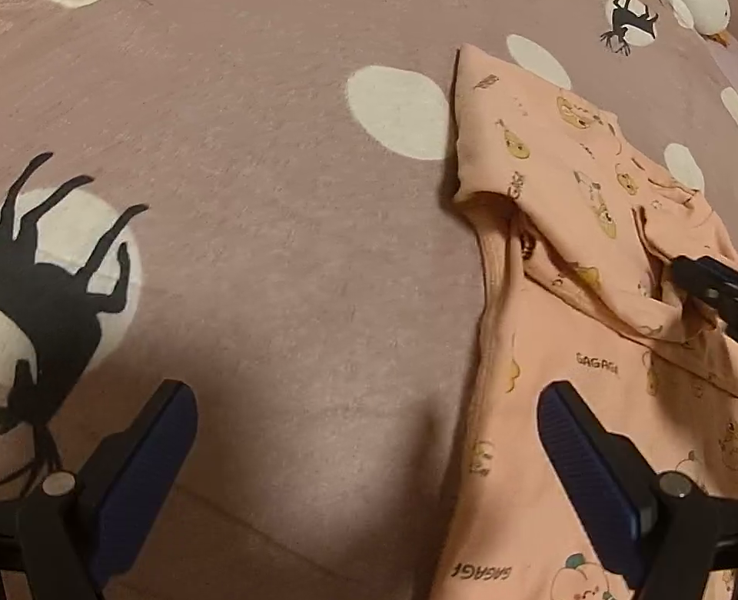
- Need depth of point (504,234) from the camera. Reply in plain English.
- I'd estimate 202 millimeters.
- Need depth of point (699,31) from the camera. Reply in plain English.
- I'd estimate 646 millimeters.
- Need depth of point (52,437) from the camera. Reply in plain English.
- I'd estimate 101 millimeters.
- Need depth of point (576,283) from the camera. Reply in plain English.
- I'd estimate 205 millimeters.
- Need depth of point (562,422) from the camera. Reply in plain English.
- I'd estimate 100 millimeters.
- Need depth of point (297,335) from the camera. Reply in plain English.
- I'd estimate 147 millimeters.
